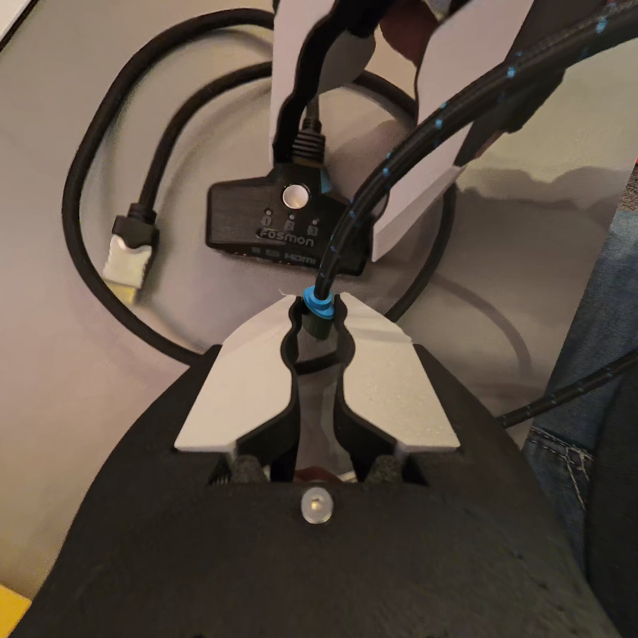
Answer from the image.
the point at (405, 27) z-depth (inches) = 4.9
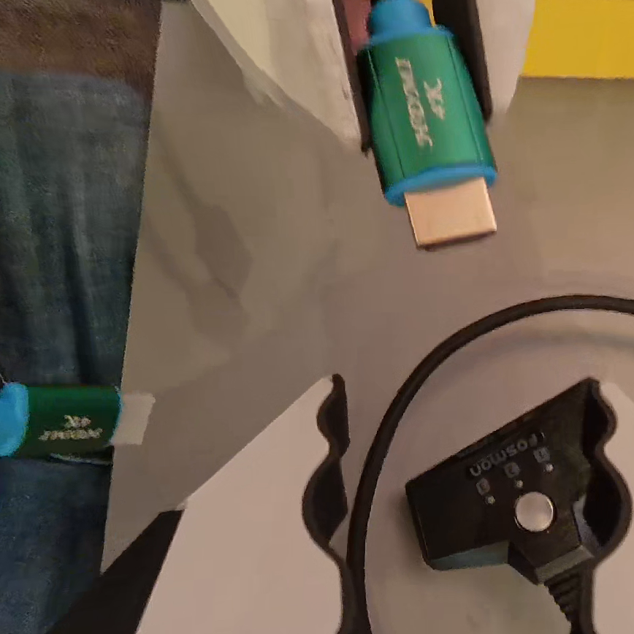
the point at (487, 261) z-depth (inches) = 11.6
